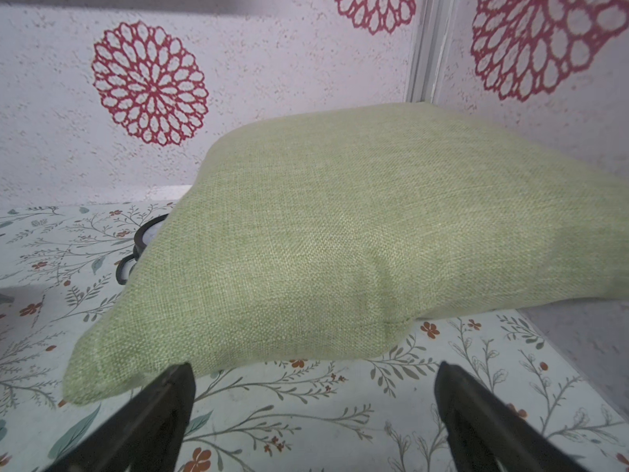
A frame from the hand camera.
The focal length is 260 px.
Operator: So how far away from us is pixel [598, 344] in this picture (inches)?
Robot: Somewhere near 10.1 in.
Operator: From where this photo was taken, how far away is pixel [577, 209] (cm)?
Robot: 16.4 cm or so.
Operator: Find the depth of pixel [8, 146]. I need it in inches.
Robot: Depth: 16.9 in.
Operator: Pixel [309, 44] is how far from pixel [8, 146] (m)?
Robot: Straight line: 0.525 m.
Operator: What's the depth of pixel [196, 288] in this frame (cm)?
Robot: Pixel [196, 288] sits about 15.8 cm away.
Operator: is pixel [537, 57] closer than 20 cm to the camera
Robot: nope
